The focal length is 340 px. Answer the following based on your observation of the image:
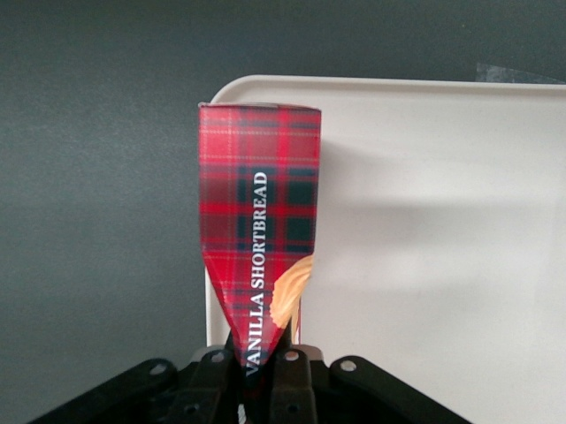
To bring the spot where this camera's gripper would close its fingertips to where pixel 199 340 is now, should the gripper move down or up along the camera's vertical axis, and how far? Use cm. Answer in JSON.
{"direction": "down", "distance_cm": 3.4}

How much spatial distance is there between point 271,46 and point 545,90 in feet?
0.61

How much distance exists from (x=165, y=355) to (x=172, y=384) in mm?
146

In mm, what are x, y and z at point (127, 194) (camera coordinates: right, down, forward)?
(-103, -14, 223)

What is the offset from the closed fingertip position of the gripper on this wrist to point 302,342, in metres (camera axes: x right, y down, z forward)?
(0.024, 0.037, 0.079)

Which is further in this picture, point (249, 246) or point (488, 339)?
point (488, 339)

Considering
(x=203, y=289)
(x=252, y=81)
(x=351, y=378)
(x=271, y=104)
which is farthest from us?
(x=203, y=289)

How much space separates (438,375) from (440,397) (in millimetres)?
17

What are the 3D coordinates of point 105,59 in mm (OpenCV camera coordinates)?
(-112, -98, 213)

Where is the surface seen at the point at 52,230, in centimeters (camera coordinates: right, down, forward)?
(-15.2, 0.9, 22.3)

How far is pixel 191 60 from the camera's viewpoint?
0.22 m

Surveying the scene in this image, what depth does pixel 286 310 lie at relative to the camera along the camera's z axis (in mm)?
126

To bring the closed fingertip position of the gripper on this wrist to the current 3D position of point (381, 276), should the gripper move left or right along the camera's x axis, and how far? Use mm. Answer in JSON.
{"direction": "right", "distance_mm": 80}

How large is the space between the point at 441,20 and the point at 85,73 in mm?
231

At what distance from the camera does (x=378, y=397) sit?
0.09m

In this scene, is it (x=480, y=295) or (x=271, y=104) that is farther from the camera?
(x=480, y=295)

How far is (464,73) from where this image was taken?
0.750 ft

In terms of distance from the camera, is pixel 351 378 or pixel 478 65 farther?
pixel 478 65

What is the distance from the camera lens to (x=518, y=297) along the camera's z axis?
0.816 ft

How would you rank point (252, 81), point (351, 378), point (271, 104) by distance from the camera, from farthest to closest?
point (252, 81)
point (271, 104)
point (351, 378)

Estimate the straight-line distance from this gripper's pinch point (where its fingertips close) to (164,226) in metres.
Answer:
0.10

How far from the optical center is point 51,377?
0.23 meters

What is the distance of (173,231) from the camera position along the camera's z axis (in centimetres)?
22.8

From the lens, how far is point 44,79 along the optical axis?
0.21 m

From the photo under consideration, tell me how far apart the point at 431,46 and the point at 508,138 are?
82 millimetres

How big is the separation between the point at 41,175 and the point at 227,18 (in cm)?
15.6

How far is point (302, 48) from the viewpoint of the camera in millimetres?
220
